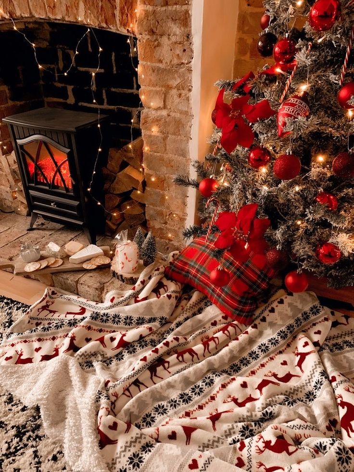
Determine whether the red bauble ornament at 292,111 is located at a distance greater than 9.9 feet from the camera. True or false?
false

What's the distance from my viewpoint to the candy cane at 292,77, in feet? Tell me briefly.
Close to 5 feet.

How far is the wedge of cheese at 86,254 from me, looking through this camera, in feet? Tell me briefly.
Roughly 7 feet.

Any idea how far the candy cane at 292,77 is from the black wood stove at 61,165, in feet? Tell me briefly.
About 4 feet, straight-line.

